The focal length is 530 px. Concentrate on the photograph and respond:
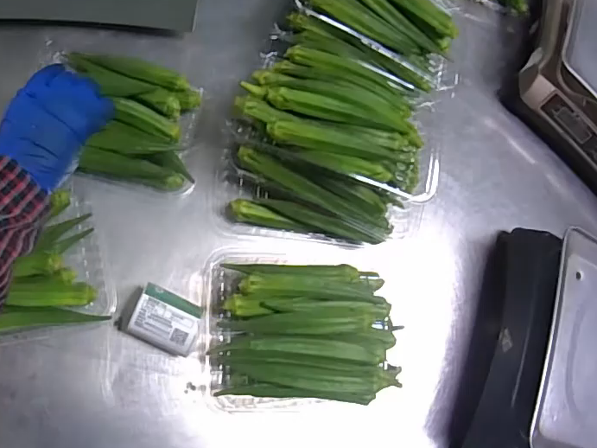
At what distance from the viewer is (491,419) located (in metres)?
0.508

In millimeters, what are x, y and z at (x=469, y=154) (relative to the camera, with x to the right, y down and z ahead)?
(209, -90, 624)

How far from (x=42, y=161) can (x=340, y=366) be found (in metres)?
0.300

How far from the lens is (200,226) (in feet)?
1.706

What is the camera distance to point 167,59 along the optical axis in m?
0.544

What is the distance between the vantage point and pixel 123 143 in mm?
487

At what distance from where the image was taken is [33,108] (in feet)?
1.211

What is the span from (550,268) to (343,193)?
247mm

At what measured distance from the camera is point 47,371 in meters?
0.440

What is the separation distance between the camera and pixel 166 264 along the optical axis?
0.497 m

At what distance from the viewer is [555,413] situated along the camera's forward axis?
47.4cm

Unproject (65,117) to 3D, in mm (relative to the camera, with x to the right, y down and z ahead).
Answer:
(-177, -90, 385)

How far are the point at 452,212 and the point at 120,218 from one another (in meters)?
0.362

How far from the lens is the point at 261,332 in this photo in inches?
17.76

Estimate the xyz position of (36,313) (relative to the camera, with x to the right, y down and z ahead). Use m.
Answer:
(-0.229, 0.074, 0.422)
